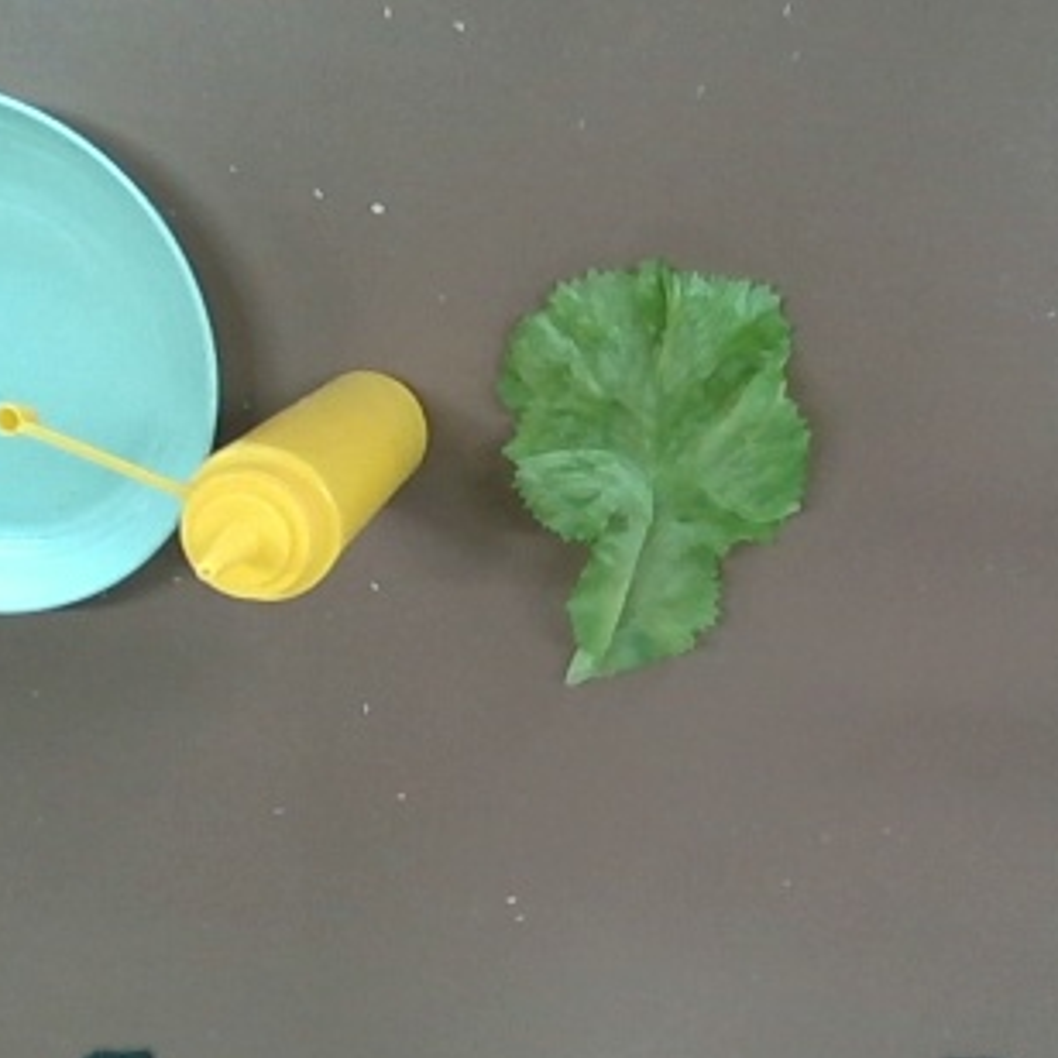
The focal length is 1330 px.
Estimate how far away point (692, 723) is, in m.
0.557
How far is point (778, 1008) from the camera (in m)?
0.599
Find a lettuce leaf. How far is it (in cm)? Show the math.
Location: (661, 437)
Opposite edges: (615, 273), (711, 625)
Span in the image = sqrt((711 - 615)^2 + (625 - 273)^2) = 365 px
True span: about 14.1 cm
Depth = focal length * true span / span in the image = 1330 * 14.1 / 365 = 51.4 cm
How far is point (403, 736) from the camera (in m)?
0.565
